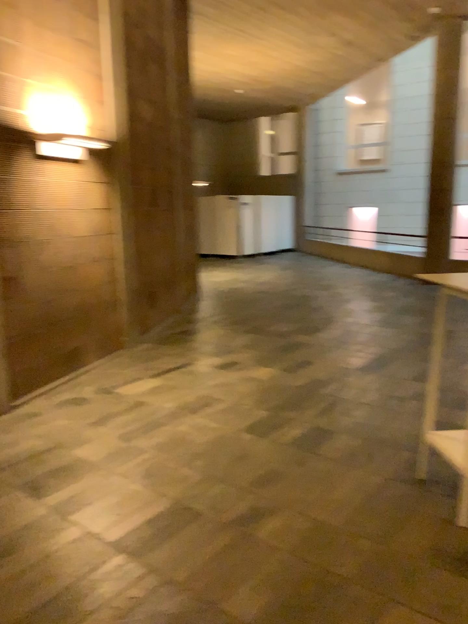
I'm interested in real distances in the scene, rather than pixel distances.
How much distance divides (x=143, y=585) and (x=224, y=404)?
2.02 meters

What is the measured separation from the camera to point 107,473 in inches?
123

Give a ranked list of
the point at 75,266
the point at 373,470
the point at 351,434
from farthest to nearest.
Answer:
the point at 75,266, the point at 351,434, the point at 373,470

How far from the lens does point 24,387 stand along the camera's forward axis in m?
4.28

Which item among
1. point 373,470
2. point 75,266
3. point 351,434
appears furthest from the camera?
point 75,266

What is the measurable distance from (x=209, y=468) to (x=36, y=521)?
0.99 meters

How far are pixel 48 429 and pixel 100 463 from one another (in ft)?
2.39

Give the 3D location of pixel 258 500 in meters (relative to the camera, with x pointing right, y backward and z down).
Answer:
(0.13, -2.79, 1.02)

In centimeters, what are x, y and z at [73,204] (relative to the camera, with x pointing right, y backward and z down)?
(-146, -468, -95)

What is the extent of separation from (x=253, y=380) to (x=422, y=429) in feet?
5.53

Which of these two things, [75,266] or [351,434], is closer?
[351,434]

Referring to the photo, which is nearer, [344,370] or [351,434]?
[351,434]

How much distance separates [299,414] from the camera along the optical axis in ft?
12.9

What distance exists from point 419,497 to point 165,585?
4.67 feet

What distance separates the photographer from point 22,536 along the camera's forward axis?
8.30 feet

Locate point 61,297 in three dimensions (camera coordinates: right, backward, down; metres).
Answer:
(-1.54, -4.61, -0.11)

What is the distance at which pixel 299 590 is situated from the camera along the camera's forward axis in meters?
2.14

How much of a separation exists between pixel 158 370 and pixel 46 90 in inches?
103

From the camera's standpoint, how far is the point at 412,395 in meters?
4.29

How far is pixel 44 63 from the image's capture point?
4.23 m

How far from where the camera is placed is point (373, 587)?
2.15 metres

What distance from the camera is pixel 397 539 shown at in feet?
8.02
